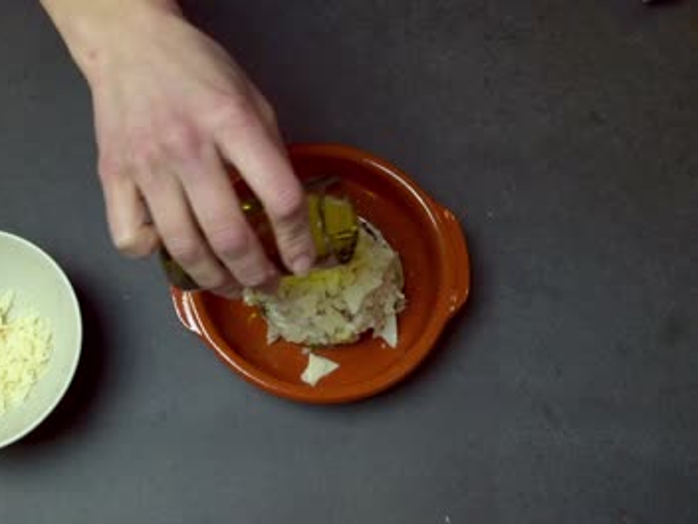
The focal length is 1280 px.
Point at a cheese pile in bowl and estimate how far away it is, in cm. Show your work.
Position in the image: (338, 298)
Opposite edges: (266, 324), (403, 276)
Size in the image = √((403 - 266)² + (324 - 276)²) = 145 px
Real size ≈ 8.3 cm
Distance from the camera = focal length × real size / size in the image = 1280 × 8.3 / 145 = 73.3 cm
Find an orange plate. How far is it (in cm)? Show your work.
Position in the image: (367, 356)
Opposite edges: (248, 380), (447, 209)
Size in the image = √((447 - 248)² + (380 - 209)²) = 262 px
Real size ≈ 15.2 cm
Distance from the camera = focal length × real size / size in the image = 1280 × 15.2 / 262 = 74.3 cm
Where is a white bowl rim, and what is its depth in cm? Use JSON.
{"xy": [26, 427], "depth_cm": 70.4}
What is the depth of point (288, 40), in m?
0.828
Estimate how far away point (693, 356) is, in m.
0.737
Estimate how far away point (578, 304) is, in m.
0.750
